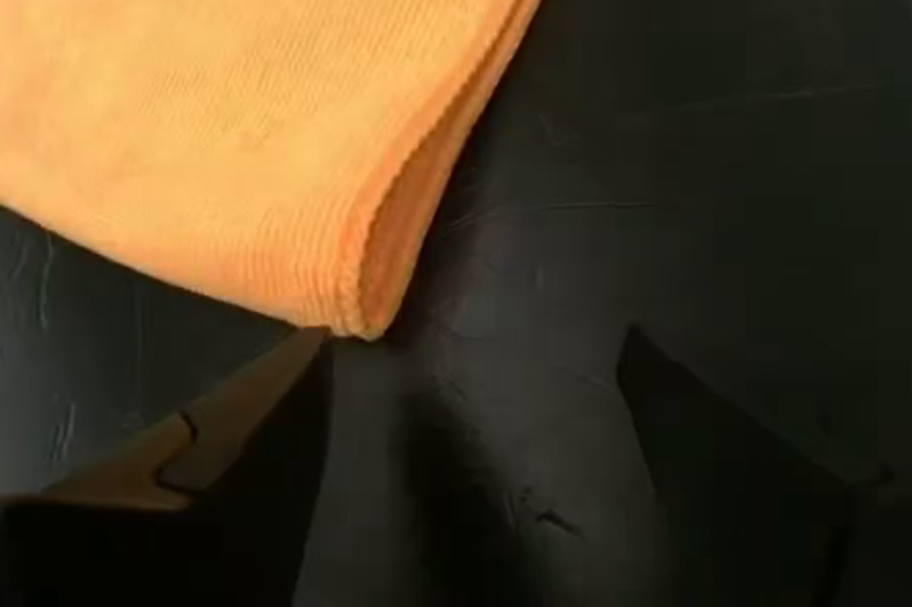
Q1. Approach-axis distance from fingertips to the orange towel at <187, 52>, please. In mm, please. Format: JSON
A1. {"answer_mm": 63}

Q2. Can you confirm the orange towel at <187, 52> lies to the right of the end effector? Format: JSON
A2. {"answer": false}

